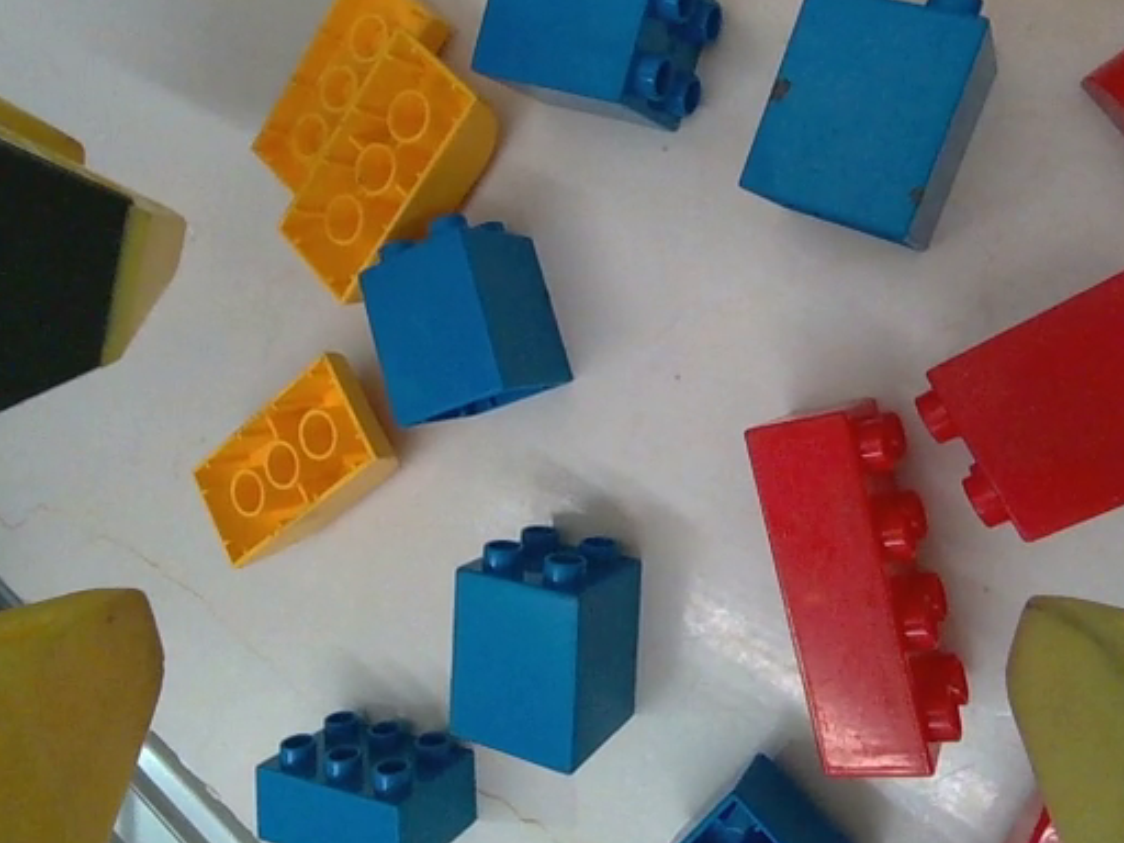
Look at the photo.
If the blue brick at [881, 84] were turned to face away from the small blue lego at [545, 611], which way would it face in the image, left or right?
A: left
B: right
B

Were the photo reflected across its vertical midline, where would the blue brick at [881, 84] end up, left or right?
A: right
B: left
B

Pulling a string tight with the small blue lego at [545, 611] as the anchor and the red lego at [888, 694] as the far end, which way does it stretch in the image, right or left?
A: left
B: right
B

